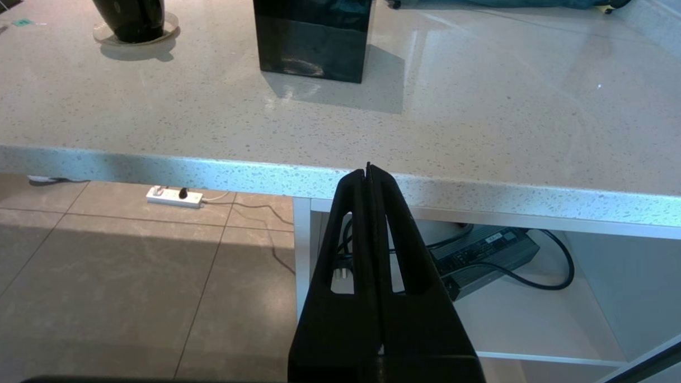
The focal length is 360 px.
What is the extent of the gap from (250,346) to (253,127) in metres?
0.784

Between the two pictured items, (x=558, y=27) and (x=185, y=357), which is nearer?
(x=558, y=27)

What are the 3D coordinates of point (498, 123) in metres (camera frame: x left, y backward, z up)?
(-0.163, -0.369, 0.070)

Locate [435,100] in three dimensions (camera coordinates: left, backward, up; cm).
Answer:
(-10.4, -39.3, 10.0)

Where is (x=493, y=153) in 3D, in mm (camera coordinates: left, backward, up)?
(-142, -333, 35)

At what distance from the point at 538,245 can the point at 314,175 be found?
1.651 ft

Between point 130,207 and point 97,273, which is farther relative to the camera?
point 130,207

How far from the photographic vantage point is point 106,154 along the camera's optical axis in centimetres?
31.1

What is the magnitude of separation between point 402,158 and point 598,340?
1.588 feet

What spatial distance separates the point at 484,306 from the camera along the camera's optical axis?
58.1 centimetres

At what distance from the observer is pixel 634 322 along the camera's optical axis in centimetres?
51.8

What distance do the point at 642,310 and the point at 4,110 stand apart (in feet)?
2.684

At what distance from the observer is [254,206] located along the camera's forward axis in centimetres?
127.0

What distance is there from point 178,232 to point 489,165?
1106 mm

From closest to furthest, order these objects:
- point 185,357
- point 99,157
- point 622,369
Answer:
point 99,157
point 622,369
point 185,357

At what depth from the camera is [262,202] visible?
1296 millimetres

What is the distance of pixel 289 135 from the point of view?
33.8 centimetres

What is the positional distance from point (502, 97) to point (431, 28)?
0.652 feet

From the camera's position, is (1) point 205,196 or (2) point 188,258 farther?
(1) point 205,196

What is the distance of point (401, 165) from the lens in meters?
0.314

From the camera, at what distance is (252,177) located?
314 mm

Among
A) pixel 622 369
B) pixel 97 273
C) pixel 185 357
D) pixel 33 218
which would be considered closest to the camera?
pixel 622 369

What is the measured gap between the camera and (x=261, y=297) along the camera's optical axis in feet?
3.418
